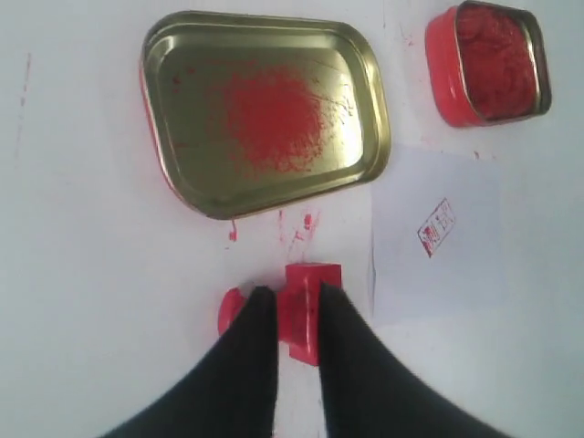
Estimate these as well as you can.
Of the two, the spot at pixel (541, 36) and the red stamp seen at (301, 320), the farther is the spot at pixel (541, 36).
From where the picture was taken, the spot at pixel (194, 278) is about 178 mm away.
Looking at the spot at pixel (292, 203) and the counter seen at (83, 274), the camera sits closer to the counter seen at (83, 274).
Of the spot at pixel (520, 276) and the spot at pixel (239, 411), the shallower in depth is the spot at pixel (239, 411).
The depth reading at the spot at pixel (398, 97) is 275 mm.
